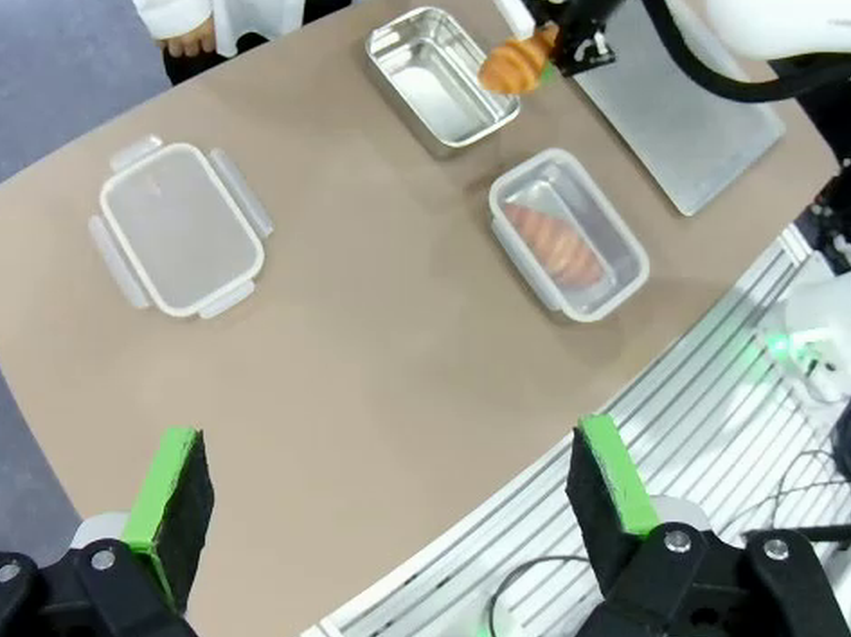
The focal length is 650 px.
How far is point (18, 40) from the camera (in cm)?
164.2
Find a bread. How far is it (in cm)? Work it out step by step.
Location: (519, 60)
Edges: (513, 39), (533, 89)
Apparent span = sqrt((533 - 513)^2 + (89 - 39)^2) = 54 px
Actual span: about 5.7 cm
Distance from the camera = focal length * actual span / apparent span = 650 * 5.7 / 54 = 68.6 cm
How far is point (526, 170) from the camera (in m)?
0.73
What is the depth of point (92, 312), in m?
0.65
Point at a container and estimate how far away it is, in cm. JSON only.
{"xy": [443, 81], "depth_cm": 81.5}
